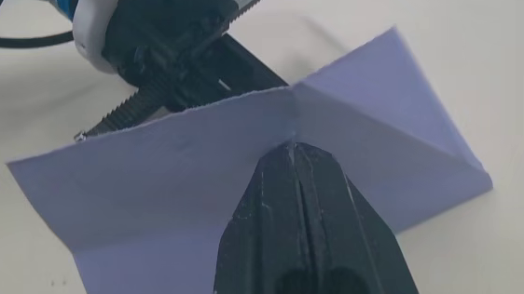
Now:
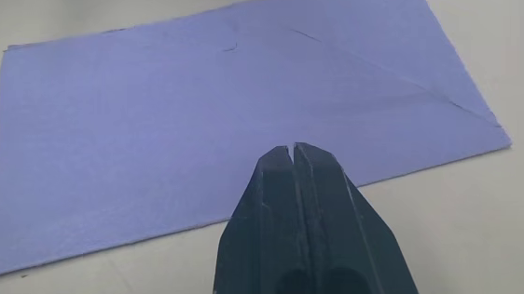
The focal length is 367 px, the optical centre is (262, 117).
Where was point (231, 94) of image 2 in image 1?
hidden
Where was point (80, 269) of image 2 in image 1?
out of view
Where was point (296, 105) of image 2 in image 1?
hidden
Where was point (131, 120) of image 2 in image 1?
hidden
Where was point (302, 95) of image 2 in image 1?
hidden
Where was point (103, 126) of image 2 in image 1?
hidden
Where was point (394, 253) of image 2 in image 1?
on the gripper
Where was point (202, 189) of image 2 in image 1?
out of view
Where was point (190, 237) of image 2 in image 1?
out of view
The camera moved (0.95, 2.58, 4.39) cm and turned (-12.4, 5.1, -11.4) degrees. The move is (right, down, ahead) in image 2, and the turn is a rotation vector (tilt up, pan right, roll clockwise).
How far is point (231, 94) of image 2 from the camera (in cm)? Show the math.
Same point in image 1: hidden, so can't triangulate
Depth by eye ≈ 12.1 cm
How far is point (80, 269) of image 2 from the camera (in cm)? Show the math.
Same point in image 1: out of view, so can't triangulate
Depth by eye ≈ 9.4 cm
